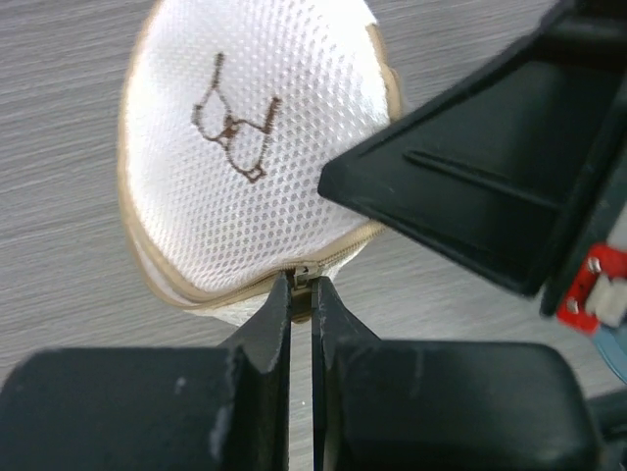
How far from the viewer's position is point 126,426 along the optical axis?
0.03 m

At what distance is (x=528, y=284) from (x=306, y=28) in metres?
0.12

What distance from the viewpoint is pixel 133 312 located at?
277 millimetres

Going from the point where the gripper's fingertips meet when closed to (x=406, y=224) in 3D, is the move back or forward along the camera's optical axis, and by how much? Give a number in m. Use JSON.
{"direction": "back", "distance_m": 0.026}

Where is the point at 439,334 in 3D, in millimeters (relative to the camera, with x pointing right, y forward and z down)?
(97, 297, 74)

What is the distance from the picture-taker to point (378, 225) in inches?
5.59

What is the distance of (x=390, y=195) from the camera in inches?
5.02

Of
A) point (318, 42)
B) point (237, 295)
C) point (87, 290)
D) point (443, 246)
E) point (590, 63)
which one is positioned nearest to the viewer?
point (590, 63)

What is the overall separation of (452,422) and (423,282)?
0.28 metres

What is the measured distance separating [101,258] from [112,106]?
111mm

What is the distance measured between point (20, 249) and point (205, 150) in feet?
0.64

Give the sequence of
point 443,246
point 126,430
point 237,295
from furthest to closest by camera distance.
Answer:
point 237,295
point 443,246
point 126,430

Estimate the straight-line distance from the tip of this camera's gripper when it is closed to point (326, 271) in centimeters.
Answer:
1.0

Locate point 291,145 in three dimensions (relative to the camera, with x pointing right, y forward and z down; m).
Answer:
(-0.009, 0.155, -0.037)

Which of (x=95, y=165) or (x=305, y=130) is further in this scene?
(x=95, y=165)

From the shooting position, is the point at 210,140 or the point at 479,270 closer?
the point at 479,270

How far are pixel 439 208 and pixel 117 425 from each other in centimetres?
10.6

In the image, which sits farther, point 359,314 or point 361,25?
point 359,314

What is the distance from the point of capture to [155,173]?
19.1cm

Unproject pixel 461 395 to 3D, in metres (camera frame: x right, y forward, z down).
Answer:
(0.012, 0.031, 0.013)

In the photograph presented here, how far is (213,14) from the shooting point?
0.538ft

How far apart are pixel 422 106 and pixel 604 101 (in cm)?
4.5

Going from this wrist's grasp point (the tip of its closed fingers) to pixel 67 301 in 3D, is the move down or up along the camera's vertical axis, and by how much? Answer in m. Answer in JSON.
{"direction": "down", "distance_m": 0.028}

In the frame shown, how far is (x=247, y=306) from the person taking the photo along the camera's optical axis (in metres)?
0.17

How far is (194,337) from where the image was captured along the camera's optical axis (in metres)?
0.28

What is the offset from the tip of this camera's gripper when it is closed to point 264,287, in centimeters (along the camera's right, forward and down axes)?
(-1.7, 0.8, 0.2)

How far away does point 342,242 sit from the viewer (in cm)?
14.6
